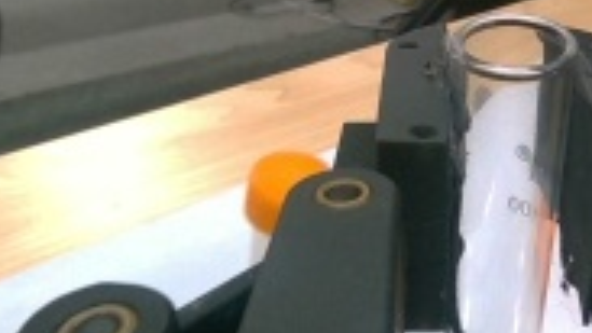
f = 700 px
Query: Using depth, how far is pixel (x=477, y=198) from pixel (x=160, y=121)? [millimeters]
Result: 348 mm
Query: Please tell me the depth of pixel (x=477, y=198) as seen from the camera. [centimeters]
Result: 9 cm
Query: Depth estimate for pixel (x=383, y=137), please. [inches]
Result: 3 in
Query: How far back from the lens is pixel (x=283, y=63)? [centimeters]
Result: 169 cm
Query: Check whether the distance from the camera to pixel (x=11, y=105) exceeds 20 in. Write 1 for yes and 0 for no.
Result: 1
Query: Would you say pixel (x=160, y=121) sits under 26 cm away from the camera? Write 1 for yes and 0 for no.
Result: 0
